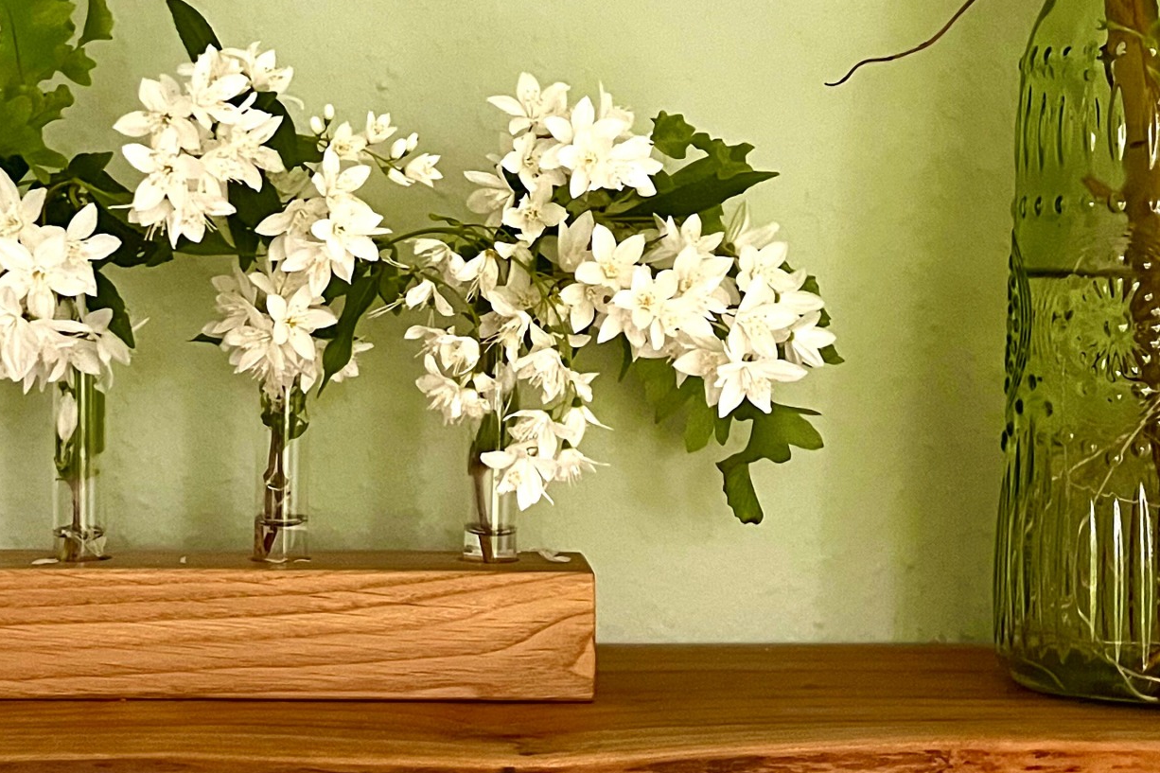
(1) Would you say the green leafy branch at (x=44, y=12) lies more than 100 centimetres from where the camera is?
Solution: no
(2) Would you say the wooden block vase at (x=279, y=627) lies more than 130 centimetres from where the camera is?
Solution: no
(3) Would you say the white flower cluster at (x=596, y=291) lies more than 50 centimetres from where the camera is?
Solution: yes
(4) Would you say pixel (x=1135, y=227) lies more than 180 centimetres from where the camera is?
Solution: no
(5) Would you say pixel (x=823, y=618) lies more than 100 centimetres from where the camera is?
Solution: no
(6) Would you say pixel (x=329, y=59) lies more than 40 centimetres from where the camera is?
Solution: yes
